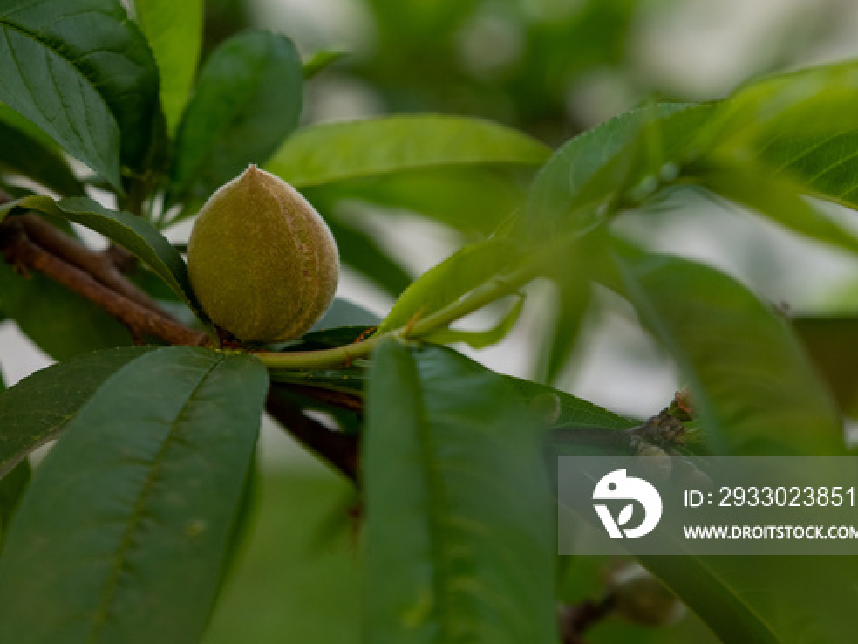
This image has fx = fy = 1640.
How wide should I open the fingers to get around the fuzzy green fruit at pixel (262, 259)? (Unit: mm) No need to be exact.

That'd be about 25 millimetres.

